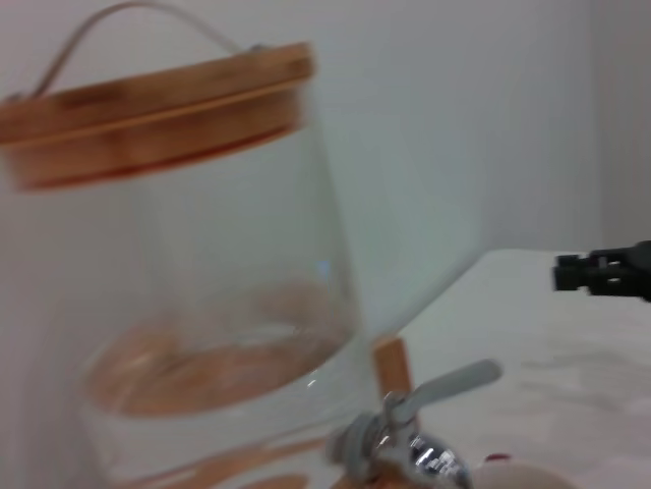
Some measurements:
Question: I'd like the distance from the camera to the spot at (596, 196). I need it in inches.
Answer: 44.2 in

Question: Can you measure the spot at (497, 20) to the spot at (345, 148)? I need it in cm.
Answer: 36.3 cm

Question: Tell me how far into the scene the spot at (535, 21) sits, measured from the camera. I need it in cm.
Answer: 88.8 cm

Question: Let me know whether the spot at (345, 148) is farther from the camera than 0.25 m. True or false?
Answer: True

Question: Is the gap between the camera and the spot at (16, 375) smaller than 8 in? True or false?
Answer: False

